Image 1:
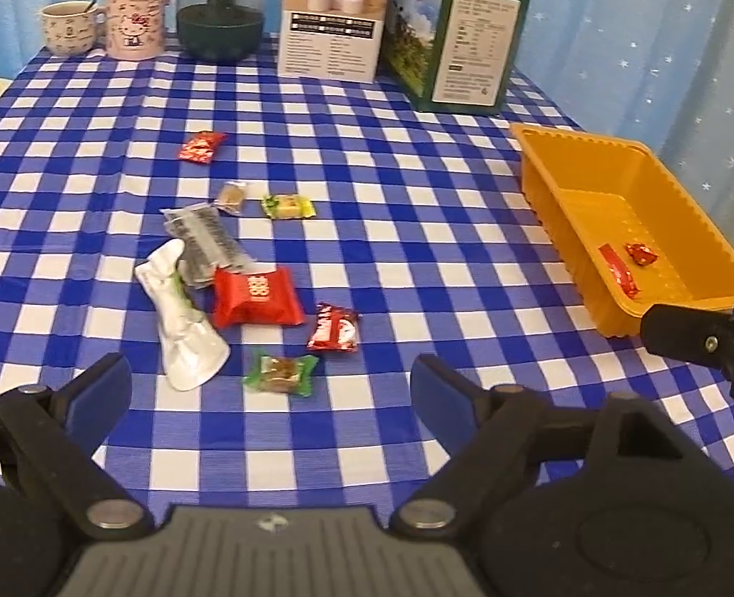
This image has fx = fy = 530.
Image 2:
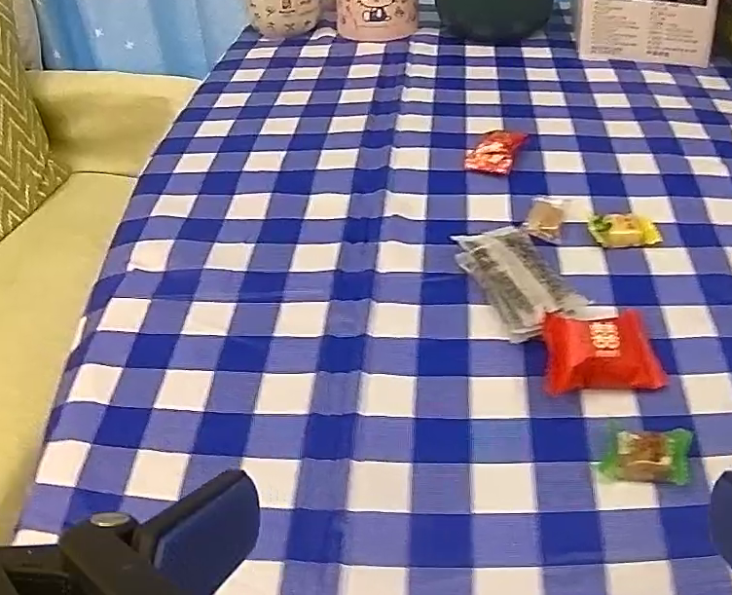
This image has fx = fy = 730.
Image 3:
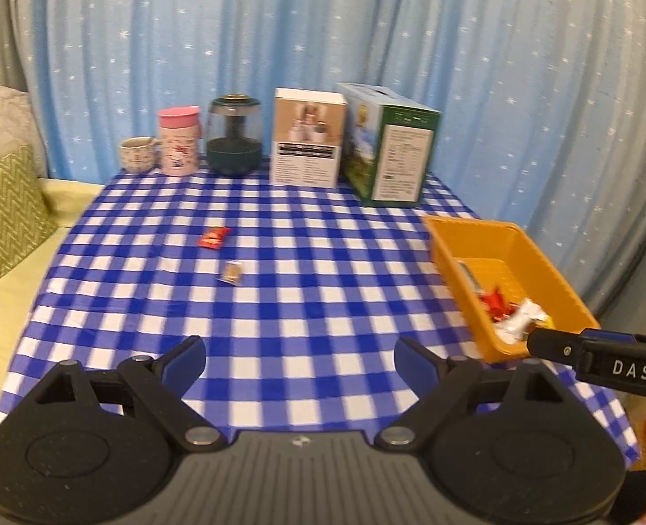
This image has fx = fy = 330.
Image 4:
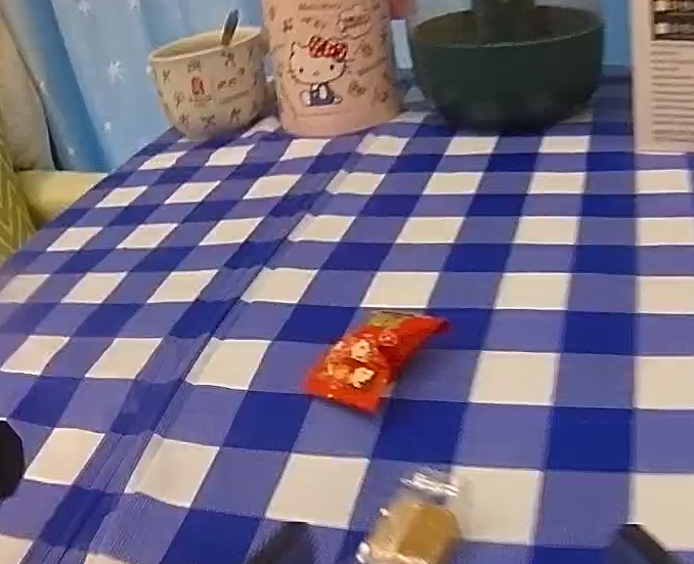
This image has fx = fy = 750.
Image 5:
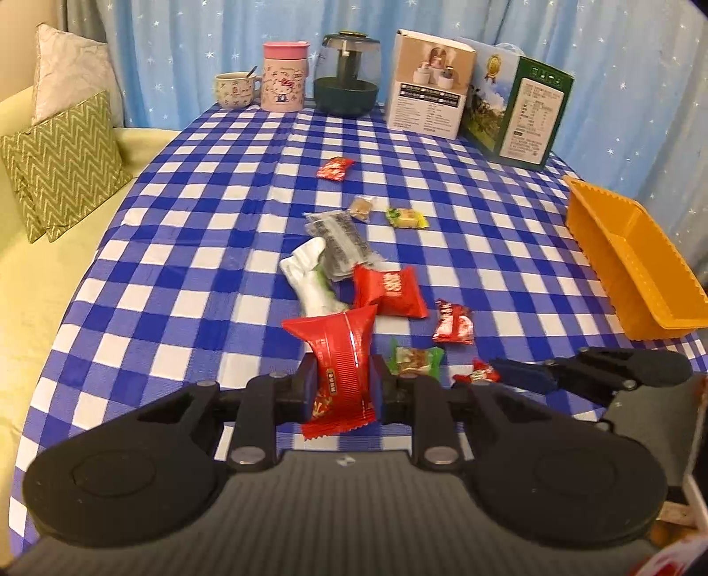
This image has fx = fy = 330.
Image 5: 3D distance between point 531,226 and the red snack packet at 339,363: 36.5 cm.
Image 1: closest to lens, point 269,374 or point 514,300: Point 269,374.
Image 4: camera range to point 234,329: 31.8 cm.
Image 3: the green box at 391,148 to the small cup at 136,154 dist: 51.9 cm.
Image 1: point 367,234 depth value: 46.2 cm.
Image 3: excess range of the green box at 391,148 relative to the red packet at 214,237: 10.1 cm.
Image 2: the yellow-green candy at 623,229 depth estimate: 43.0 cm.
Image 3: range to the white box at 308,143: 61.4 cm.
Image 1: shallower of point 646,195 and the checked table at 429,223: The checked table at 429,223.
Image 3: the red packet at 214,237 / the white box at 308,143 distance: 27.8 cm.
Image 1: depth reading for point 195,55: 64.0 cm.
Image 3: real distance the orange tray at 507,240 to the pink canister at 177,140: 66.8 cm.
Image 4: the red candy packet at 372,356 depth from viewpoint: 25.7 cm.
